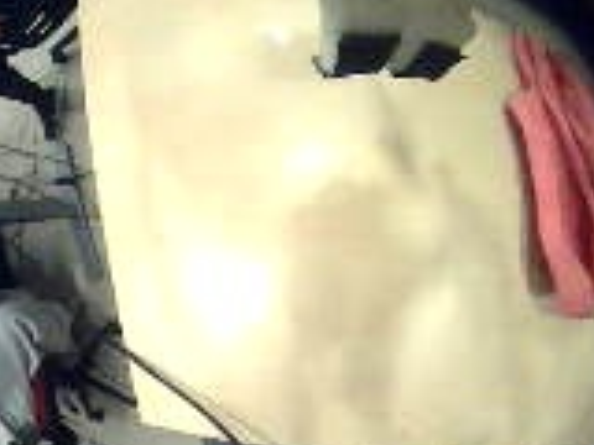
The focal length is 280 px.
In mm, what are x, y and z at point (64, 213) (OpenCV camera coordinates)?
(-883, -118, 893)

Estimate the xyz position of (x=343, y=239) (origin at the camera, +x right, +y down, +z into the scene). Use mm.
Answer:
(35, 12, 229)

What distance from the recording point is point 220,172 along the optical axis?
0.781 ft

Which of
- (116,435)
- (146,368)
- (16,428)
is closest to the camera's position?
(146,368)

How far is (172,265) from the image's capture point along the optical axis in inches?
9.36

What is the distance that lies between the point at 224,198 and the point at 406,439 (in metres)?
0.270

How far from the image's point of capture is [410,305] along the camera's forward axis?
0.223 metres

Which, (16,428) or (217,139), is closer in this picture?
(217,139)

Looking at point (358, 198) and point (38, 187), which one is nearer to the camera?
point (358, 198)

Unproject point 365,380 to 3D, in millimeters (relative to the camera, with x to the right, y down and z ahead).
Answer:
(67, 124, 221)

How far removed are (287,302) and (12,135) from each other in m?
1.876

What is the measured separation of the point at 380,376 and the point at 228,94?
0.263 metres

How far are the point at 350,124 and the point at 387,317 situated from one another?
148 millimetres

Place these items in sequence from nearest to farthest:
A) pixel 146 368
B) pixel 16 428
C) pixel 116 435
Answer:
pixel 146 368 → pixel 16 428 → pixel 116 435

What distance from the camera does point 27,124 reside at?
1.108m

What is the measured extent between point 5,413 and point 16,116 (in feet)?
5.338

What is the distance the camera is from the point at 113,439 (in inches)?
38.03

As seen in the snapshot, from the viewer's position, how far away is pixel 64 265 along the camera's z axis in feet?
3.420

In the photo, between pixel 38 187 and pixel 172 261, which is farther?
pixel 38 187

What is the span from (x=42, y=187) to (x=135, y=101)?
1.365m

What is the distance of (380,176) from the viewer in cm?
22.9

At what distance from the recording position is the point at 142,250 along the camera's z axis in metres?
0.241

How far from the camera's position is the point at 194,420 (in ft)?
0.746
